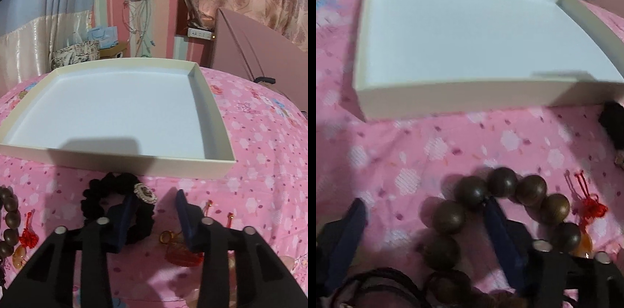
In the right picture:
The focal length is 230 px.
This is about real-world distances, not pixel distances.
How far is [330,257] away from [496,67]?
0.188 metres

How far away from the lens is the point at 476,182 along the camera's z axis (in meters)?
0.123

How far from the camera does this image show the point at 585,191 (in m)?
0.140

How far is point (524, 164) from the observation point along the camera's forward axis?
0.150 m

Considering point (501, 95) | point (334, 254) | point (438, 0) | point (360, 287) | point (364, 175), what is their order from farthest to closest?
1. point (438, 0)
2. point (501, 95)
3. point (364, 175)
4. point (360, 287)
5. point (334, 254)

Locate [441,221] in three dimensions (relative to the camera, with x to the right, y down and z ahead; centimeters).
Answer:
(-1.3, 3.5, 11.1)

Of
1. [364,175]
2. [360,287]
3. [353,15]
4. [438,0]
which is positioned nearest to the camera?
[360,287]

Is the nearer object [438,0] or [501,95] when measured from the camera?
[501,95]

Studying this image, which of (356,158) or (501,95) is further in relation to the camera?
(501,95)

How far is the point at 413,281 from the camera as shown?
0.338 ft

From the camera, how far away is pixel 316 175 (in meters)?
0.116

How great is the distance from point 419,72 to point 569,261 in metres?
0.166

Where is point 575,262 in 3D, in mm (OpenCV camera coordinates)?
(43, 41, 74)

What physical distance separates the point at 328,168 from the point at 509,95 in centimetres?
13.1

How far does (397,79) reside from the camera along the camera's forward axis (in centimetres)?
16.5

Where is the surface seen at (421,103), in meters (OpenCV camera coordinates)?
(-0.030, -0.032, 0.140)

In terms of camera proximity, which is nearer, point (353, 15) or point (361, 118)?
point (361, 118)

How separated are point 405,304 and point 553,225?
0.096 metres

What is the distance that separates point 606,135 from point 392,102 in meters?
0.183

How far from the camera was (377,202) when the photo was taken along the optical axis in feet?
0.390

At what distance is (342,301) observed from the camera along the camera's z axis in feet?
0.279

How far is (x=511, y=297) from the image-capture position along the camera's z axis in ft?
0.340

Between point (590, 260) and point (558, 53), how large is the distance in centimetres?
22.7
